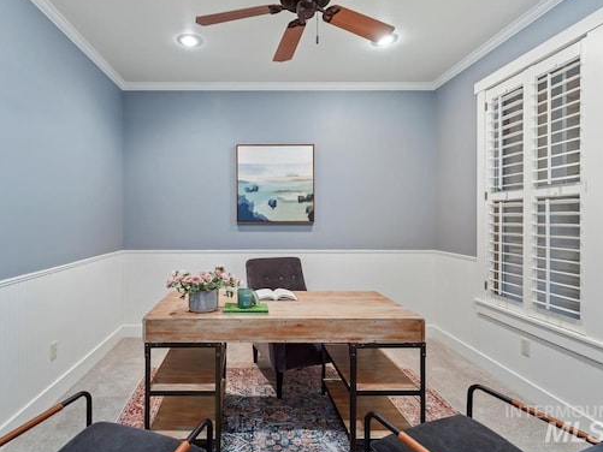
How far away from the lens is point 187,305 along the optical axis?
211 centimetres

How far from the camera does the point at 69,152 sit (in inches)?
99.7

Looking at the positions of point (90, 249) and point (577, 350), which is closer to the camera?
point (577, 350)

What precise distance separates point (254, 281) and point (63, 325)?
58.7 inches

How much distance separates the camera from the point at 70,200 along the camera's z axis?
8.35 feet

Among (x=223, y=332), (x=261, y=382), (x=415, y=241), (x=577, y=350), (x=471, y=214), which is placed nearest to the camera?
(x=223, y=332)

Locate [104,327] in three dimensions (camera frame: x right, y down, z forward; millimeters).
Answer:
(-1916, 983, 3179)

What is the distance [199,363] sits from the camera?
222 centimetres

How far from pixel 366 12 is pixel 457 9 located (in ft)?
2.10

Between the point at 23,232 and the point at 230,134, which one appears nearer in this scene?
the point at 23,232

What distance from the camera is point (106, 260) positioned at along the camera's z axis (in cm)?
322

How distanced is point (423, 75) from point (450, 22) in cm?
101

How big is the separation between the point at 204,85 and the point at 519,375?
12.7ft

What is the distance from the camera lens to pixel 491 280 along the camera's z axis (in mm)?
3083

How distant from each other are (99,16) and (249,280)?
7.55 feet

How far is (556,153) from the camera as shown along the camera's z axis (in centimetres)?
252

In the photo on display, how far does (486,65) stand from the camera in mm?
3161

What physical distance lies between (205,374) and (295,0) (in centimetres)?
223

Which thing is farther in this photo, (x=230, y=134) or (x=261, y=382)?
(x=230, y=134)

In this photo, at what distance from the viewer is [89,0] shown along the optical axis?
7.18 feet

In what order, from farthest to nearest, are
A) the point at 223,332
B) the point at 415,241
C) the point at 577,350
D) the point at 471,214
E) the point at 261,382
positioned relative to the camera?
the point at 415,241 > the point at 471,214 > the point at 261,382 > the point at 577,350 > the point at 223,332

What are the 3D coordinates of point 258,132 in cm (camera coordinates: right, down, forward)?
(-50, -104, 379)

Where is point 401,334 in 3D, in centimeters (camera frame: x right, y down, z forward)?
(54, 60, 197)
